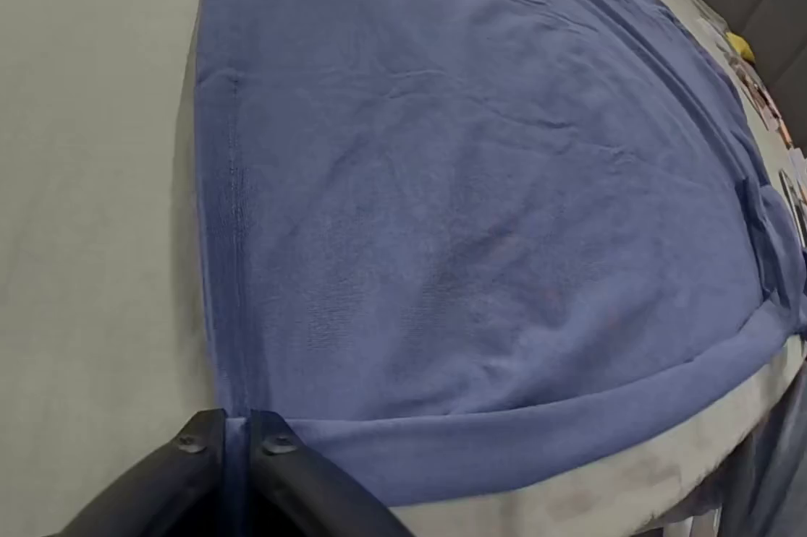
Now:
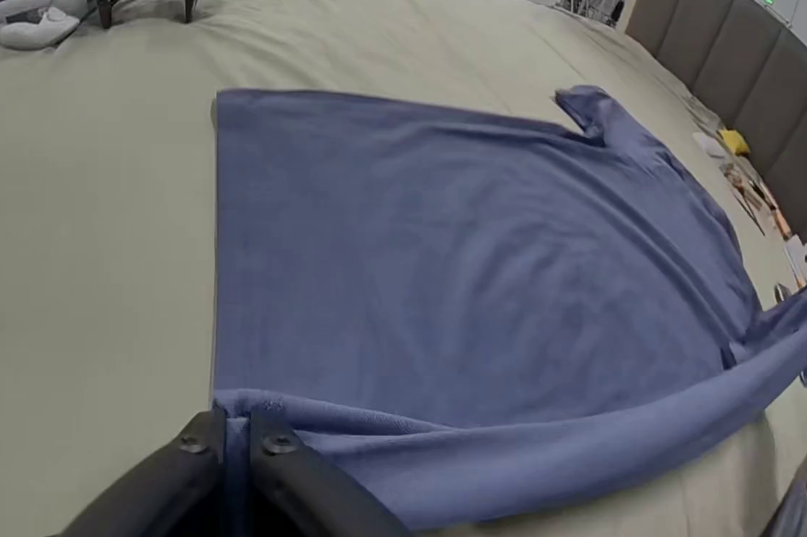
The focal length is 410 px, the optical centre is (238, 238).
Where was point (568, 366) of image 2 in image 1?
[586, 114]
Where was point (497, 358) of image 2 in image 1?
[510, 82]
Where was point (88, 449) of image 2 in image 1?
[49, 127]
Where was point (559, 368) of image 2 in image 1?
[577, 112]
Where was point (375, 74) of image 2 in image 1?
out of view
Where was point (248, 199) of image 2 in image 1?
out of view
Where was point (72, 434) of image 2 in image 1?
[33, 116]
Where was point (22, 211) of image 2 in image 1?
out of view
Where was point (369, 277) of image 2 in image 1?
out of view
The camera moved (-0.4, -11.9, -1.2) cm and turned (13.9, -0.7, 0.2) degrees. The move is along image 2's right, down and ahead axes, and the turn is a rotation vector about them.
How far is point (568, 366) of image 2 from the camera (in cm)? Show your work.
In image 1: (586, 114)
Lens distortion: too large to triangulate
Estimated depth: about 21.2 cm
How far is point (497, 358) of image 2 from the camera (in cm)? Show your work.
In image 1: (510, 82)
Lens distortion: too large to triangulate
Estimated depth: about 22.0 cm
